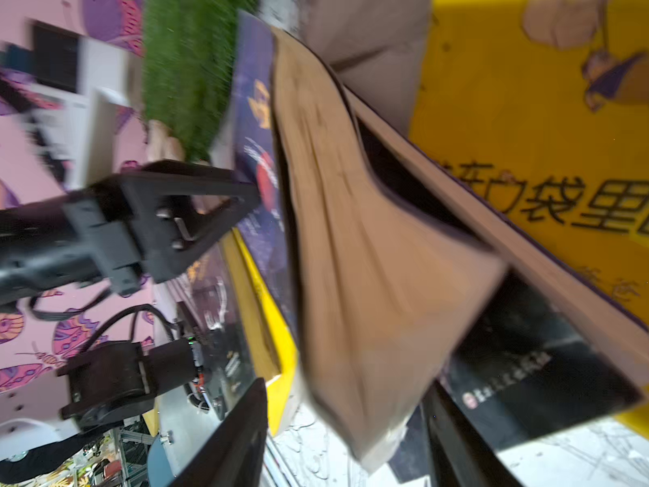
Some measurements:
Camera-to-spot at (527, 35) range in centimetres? ~8.6 cm.
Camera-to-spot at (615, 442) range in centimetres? ~9.7 cm.
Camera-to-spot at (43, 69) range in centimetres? ~16.1 cm.
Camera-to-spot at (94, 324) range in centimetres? ~64.6 cm.
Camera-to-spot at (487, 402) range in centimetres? ~9.9 cm.
